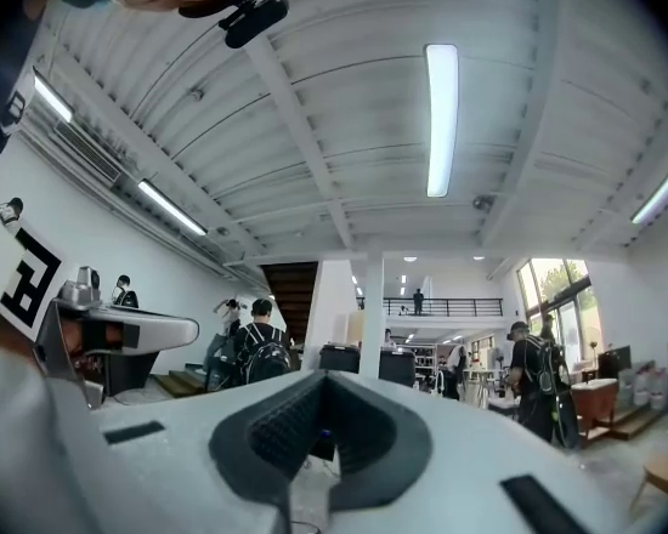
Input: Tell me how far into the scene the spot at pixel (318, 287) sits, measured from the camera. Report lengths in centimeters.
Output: 278.5 cm
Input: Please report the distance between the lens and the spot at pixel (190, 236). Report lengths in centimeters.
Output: 303.6 cm
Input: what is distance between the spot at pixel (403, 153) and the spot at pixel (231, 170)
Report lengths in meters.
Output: 1.787 m
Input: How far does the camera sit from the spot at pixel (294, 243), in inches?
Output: 117.5 in
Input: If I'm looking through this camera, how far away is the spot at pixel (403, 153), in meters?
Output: 1.478 m
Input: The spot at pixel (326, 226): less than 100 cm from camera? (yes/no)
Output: no
